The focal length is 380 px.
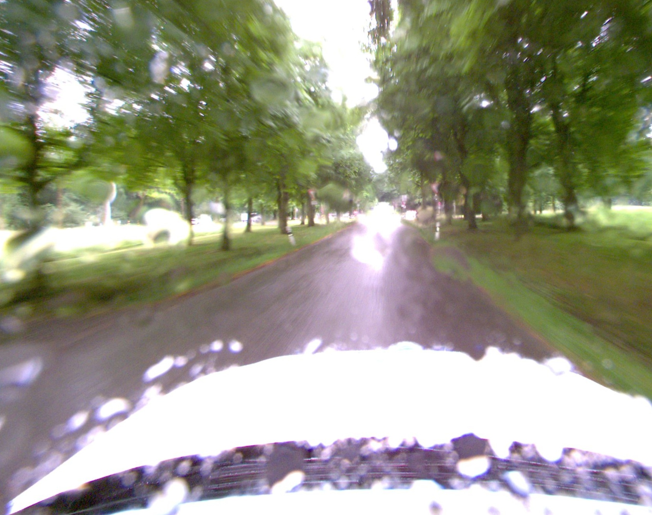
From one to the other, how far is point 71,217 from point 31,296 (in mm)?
89373

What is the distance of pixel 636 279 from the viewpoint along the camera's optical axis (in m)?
6.97

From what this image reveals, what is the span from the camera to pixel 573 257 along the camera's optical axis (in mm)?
10116

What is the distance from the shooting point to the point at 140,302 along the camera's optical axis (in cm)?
824

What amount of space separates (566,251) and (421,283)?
706 cm

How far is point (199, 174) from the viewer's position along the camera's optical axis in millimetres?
25418

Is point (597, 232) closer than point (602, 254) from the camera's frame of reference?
No

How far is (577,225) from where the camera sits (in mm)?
18580

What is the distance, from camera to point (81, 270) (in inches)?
544

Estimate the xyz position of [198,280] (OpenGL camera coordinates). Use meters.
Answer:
(-2.96, -0.49, -9.80)

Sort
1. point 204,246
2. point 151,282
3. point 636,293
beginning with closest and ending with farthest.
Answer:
point 636,293, point 151,282, point 204,246

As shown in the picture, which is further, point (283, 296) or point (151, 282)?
point (151, 282)

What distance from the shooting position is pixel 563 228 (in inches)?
809

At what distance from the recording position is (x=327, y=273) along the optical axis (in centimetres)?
965

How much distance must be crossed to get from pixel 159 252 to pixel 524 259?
16606mm

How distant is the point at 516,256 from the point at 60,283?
12300mm

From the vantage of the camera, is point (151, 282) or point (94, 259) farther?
point (94, 259)

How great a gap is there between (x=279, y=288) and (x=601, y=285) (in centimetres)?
669

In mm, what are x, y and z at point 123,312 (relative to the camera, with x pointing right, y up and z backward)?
(-3486, -902, -7463)

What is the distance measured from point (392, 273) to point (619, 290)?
4.69 m

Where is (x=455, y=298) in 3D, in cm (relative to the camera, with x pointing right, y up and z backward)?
(228, -69, -639)

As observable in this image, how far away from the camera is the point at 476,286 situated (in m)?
7.40

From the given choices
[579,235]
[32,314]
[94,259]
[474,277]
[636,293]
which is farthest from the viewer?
[94,259]
